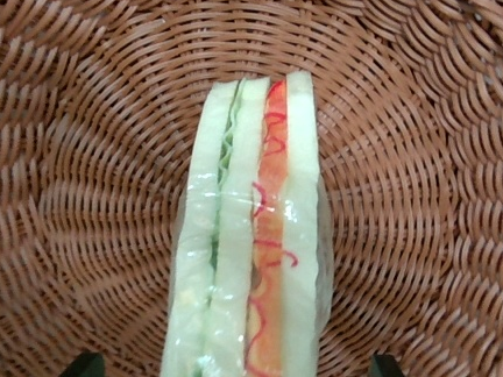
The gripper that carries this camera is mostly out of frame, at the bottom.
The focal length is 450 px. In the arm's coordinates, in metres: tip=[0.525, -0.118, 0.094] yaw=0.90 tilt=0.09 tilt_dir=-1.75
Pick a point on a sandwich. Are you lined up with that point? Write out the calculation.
Sandwich: at (246, 282)
Where the gripper would land: (241, 361)
Error right in the image ≈ 0.004 m
Error up in the image ≈ 0.032 m
Image right, in the arm's axes = (cos(yaw), sin(yaw)) = (cos(0.90), sin(0.90)) = (0.622, 0.783)
Image up, in the arm's axes = (-sin(yaw), cos(yaw)) = (-0.783, 0.622)
Move = error right * image right + error up * image up = 0.004 * (0.622, 0.783) + 0.032 * (-0.783, 0.622) = (-0.023, 0.023) m
Target = tip + move = (0.525, -0.118) + (-0.023, 0.023) = (0.502, -0.095) m
Distance to move = sqrt((-0.023)^2 + 0.023^2) = 0.033 m
Lined up (within 0.02 m)? 0.033 >= 0.02, so no
